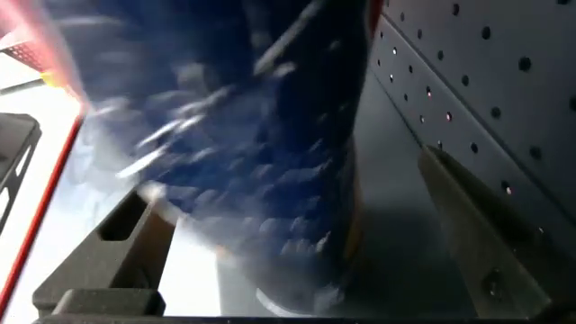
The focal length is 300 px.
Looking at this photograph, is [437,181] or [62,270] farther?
[437,181]

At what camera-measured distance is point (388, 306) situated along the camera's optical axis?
0.152 metres

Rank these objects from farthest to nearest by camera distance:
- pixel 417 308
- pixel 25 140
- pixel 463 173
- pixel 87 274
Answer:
pixel 25 140, pixel 417 308, pixel 463 173, pixel 87 274

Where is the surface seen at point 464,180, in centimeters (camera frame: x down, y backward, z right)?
(0.6, -9.5, 5.7)

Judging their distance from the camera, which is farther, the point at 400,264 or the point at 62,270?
the point at 400,264

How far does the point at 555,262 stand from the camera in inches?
2.71

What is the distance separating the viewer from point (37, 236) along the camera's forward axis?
20.6 centimetres

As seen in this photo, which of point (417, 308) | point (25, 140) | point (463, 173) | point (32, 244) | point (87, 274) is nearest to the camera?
point (87, 274)

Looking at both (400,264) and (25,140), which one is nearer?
(400,264)

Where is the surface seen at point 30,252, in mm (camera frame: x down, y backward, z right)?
(61, -198, -173)

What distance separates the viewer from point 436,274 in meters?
0.157

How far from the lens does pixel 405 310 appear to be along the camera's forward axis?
150mm

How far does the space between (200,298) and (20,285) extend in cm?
12.0

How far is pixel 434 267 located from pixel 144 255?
14.7cm

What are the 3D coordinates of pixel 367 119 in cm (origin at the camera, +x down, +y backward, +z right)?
(-3.4, -23.4, 6.4)

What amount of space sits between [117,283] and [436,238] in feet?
0.529

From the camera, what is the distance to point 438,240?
0.168 meters

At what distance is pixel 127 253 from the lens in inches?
2.78

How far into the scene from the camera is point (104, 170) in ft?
0.777

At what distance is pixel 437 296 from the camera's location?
150 millimetres

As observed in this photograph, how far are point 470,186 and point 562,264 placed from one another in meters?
0.029
